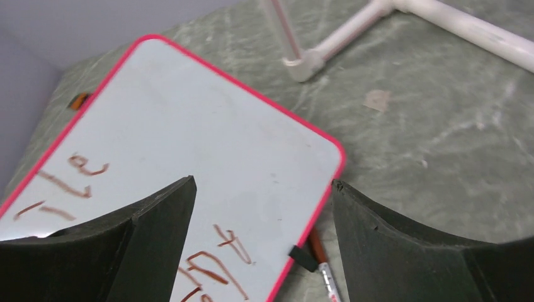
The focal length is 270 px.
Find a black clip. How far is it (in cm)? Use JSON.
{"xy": [303, 257], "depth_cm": 28.3}
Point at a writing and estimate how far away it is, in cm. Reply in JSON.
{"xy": [230, 240], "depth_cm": 28.5}
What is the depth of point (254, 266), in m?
0.282
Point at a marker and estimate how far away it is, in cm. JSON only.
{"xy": [322, 261], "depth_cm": 29.8}
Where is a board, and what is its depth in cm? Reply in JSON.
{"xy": [189, 126], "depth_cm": 30.2}
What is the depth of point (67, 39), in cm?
70.4
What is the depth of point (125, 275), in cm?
8.1
